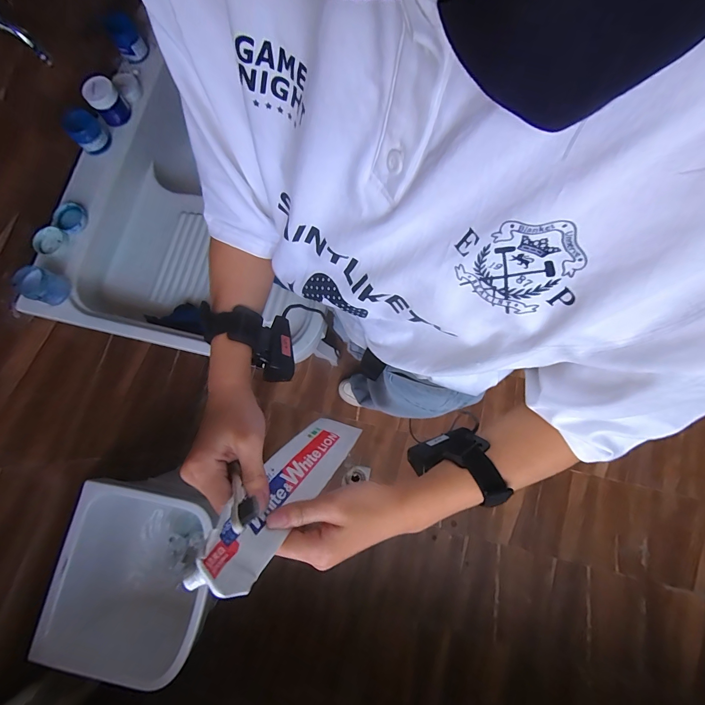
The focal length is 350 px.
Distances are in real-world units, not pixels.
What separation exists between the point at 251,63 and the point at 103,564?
1164mm

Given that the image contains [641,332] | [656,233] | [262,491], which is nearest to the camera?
[656,233]

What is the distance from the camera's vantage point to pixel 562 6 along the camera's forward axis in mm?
105

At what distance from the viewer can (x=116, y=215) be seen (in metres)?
0.747

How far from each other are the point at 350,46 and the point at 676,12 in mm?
119

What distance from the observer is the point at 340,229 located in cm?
24.6

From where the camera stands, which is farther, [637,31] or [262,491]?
[262,491]

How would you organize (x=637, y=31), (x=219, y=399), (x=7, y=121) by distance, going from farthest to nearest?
(x=7, y=121)
(x=219, y=399)
(x=637, y=31)

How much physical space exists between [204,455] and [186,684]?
4.569ft

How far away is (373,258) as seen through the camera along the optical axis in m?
0.251

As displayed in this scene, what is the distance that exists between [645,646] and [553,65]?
179.6cm

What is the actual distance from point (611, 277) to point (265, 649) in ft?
5.262

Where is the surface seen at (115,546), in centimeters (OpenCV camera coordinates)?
(-63.1, 51.8, 94.4)

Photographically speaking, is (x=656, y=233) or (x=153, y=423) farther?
(x=153, y=423)

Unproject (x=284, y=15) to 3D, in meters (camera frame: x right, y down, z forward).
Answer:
(-0.034, -0.169, 0.178)

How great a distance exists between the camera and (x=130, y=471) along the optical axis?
1078 mm

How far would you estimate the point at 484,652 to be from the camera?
1211mm

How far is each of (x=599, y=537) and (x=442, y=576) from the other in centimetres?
56.6

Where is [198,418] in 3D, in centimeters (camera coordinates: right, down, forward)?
(-60.5, 25.8, 138.8)

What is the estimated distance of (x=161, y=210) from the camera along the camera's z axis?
0.834 m

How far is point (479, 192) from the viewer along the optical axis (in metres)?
0.174

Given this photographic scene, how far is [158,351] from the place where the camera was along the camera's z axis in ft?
3.690

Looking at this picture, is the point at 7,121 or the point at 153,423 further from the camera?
the point at 153,423
